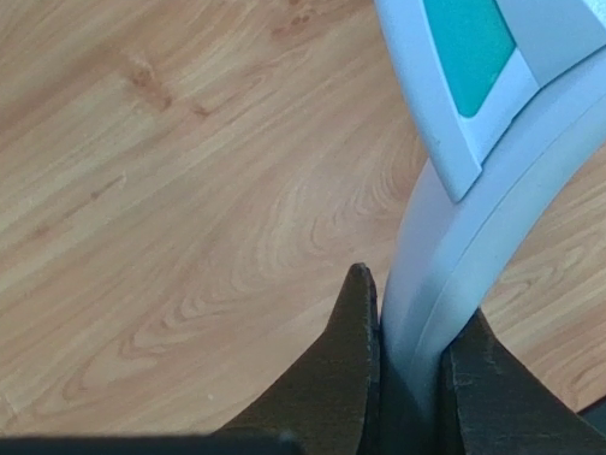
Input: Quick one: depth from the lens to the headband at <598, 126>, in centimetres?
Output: 8.6 centimetres
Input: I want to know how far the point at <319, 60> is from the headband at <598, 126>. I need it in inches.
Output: 13.5 inches
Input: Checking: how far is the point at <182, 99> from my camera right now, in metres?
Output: 0.435 metres
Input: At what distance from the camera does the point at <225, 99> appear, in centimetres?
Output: 43.1 centimetres
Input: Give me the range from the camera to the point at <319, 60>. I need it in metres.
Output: 0.419 metres
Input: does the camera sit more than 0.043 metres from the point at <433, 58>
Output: Yes
